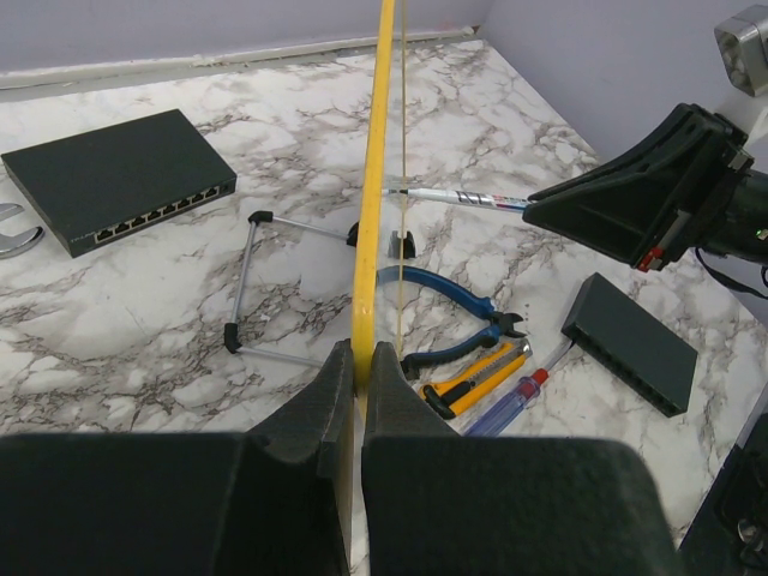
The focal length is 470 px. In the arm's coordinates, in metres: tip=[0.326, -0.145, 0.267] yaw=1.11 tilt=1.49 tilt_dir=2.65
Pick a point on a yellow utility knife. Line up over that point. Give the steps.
Yellow utility knife: pixel (449, 396)
Where the gripper would land: (366, 353)
Gap right in the picture ≈ 0.147 m
Gap up in the picture ≈ 0.095 m, after correcting for the viewing angle (in raw pixels, the point is below the landing spot)
Picture right, in the arm's axes = (cos(yaw), sin(yaw)) = (cos(1.11), sin(1.11)) = (0.445, 0.896)
Picture up, in the arm's axes = (-sin(yaw), cos(yaw)) = (-0.896, 0.445)
Move = gap right × picture right + gap up × picture up = 0.147 × (0.445, 0.896) + 0.095 × (-0.896, 0.445) = (-0.020, 0.174) m
Target = tip + move = (0.326, -0.145) + (-0.020, 0.174) = (0.306, 0.029) m
Length of the move = √((-0.020)² + 0.174²) = 0.175 m
Lined up before moving (within 0.02 m)? 0.175 ≥ 0.02, so no
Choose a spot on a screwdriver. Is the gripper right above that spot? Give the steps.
Screwdriver: pixel (505, 411)
Where the gripper would land: (366, 353)
Gap right in the picture ≈ 0.210 m
Gap up in the picture ≈ 0.092 m, after correcting for the viewing angle (in raw pixels, the point is below the landing spot)
Picture right, in the arm's axes = (cos(yaw), sin(yaw)) = (cos(1.11), sin(1.11)) = (0.445, 0.896)
Picture up, in the arm's axes = (-sin(yaw), cos(yaw)) = (-0.896, 0.445)
Move = gap right × picture right + gap up × picture up = 0.210 × (0.445, 0.896) + 0.092 × (-0.896, 0.445) = (0.011, 0.229) m
Target = tip + move = (0.326, -0.145) + (0.011, 0.229) = (0.337, 0.084) m
Length of the move = √(0.011² + 0.229²) = 0.229 m
Lined up (within 0.02 m)? 0.229 ≥ 0.02, so no
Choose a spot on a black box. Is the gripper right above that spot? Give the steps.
Black box: pixel (100, 185)
Where the gripper would land: (366, 353)
Gap right in the picture ≈ -0.177 m
Gap up in the picture ≈ 0.236 m
Picture right, in the arm's axes = (cos(yaw), sin(yaw)) = (cos(1.11), sin(1.11)) = (0.445, 0.896)
Picture up, in the arm's axes = (-sin(yaw), cos(yaw)) = (-0.896, 0.445)
Move = gap right × picture right + gap up × picture up = -0.177 × (0.445, 0.896) + 0.236 × (-0.896, 0.445) = (-0.290, -0.054) m
Target = tip + move = (0.326, -0.145) + (-0.290, -0.054) = (0.036, -0.199) m
Length of the move = √((-0.290)² + (-0.054)²) = 0.295 m
Lined up (within 0.02 m)? 0.295 ≥ 0.02, so no
